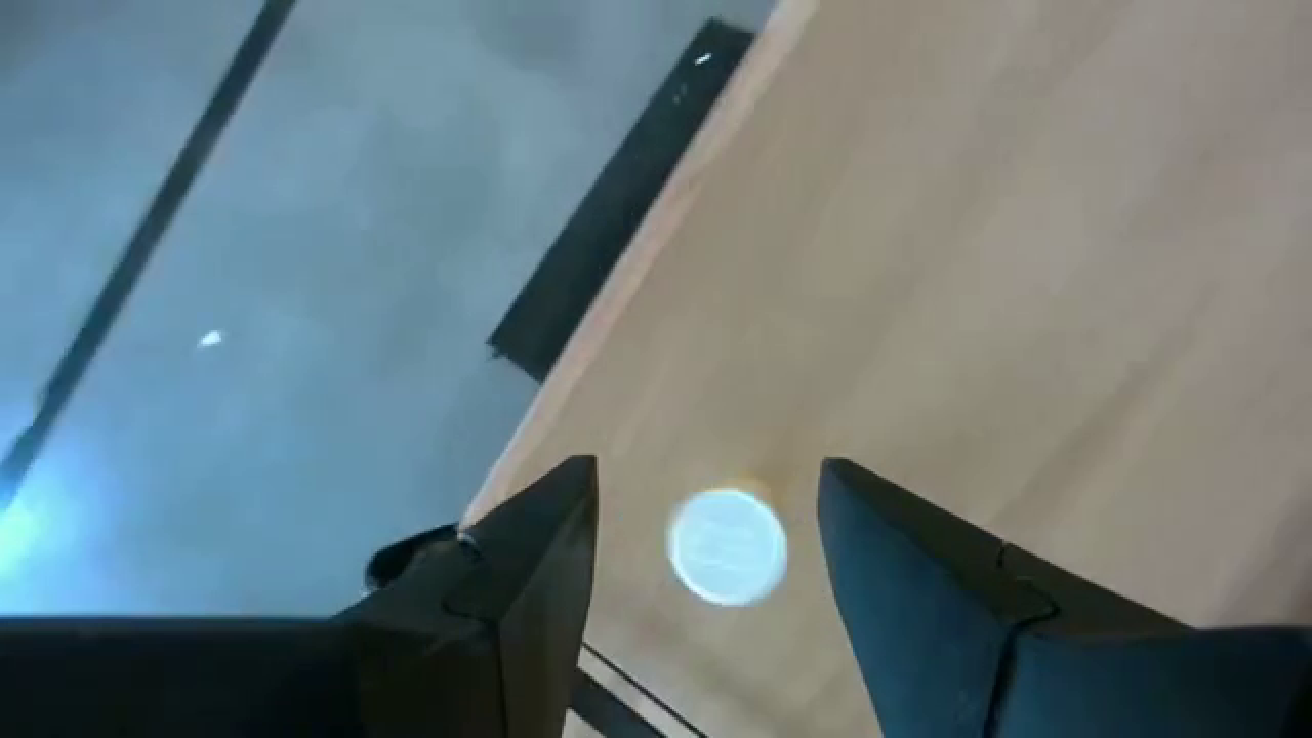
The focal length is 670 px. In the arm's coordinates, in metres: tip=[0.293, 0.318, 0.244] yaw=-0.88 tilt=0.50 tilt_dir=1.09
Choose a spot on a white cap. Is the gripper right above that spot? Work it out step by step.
White cap: at (726, 542)
Going straight down, the gripper lands at: (763, 468)
Gap right in the picture: about -0.005 m
Gap up in the picture: about -0.015 m
Picture right, in the arm's axes = (cos(yaw), sin(yaw)) = (cos(-0.88), sin(-0.88)) = (0.637, -0.771)
Picture up, in the arm's axes = (-sin(yaw), cos(yaw)) = (0.771, 0.637)
Move = gap right * picture right + gap up * picture up = -0.005 * (0.637, -0.771) + (-0.015) * (0.771, 0.637) = (-0.015, -0.006) m
Target = tip + move = (0.293, 0.318) + (-0.015, -0.006) = (0.278, 0.312) m
Distance to move = sqrt((-0.015)^2 + (-0.006)^2) = 0.016 m
Lined up (within 0.02 m)? 0.016 < 0.02, so yes
